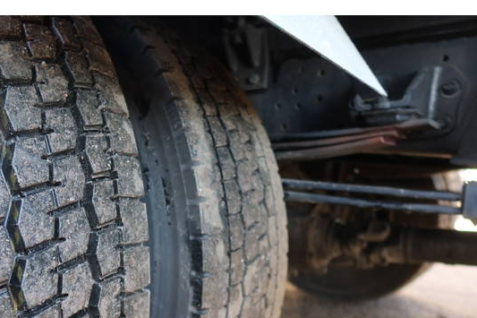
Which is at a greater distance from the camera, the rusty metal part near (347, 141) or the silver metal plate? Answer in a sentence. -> Between the rusty metal part near (347, 141) and the silver metal plate, the greater distance from the camera belongs to the rusty metal part.
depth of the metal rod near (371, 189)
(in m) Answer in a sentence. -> The range from the camera to the metal rod near (371, 189) is 1.83 metres.
